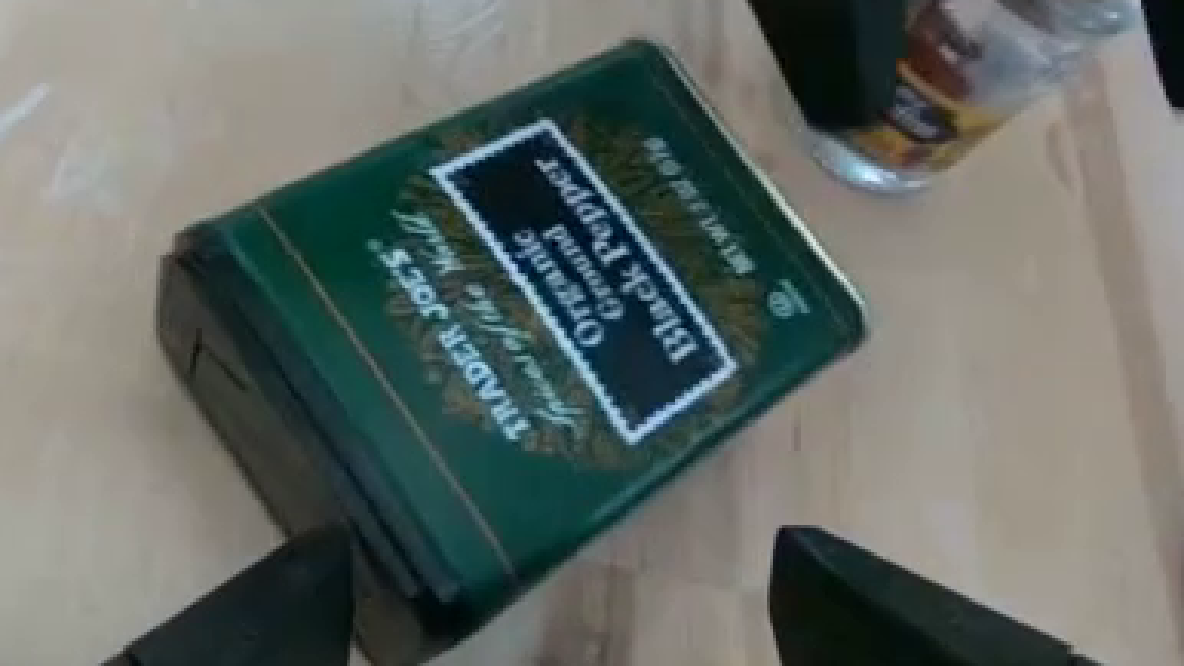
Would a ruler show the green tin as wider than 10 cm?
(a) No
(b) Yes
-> a
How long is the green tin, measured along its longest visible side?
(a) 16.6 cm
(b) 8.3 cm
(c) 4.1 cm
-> b
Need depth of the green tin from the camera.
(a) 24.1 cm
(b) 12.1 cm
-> b
